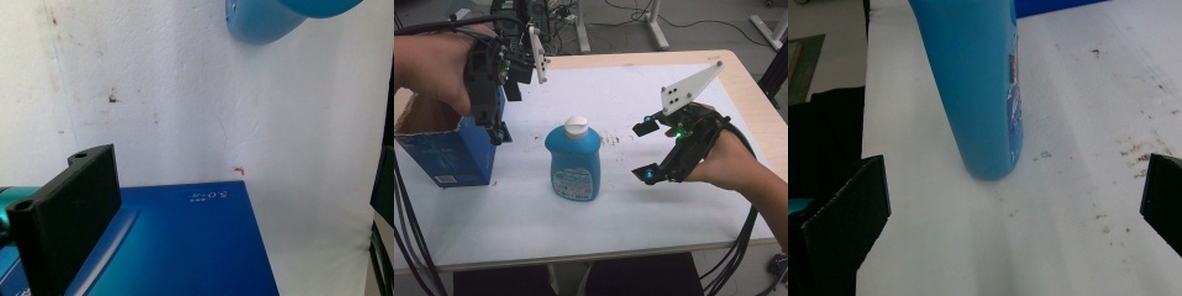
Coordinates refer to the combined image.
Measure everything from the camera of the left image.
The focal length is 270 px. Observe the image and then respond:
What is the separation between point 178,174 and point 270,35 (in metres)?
0.154

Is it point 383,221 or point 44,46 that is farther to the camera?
point 383,221

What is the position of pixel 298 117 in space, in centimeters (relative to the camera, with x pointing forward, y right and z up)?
(24.6, 9.7, 2.9)

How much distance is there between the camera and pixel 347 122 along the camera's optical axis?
24.6cm

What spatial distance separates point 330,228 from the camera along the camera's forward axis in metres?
0.279

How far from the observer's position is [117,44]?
233mm

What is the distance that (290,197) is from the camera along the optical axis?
26.9cm

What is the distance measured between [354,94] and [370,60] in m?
0.032

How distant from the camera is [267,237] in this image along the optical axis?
0.282m

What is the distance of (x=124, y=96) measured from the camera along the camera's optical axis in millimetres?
246

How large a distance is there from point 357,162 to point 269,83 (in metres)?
0.124

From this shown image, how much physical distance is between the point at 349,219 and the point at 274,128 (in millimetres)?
135

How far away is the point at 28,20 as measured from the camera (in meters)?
0.231

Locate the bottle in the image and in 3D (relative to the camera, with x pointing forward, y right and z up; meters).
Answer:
[269, 19], at (0.133, 0.037, 0.066)

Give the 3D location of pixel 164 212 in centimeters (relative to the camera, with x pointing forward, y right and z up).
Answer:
(21.7, -2.6, -5.2)

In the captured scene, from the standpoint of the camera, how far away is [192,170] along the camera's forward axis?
26.4 centimetres

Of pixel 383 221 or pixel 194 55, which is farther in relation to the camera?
pixel 383 221

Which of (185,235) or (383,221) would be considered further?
(383,221)
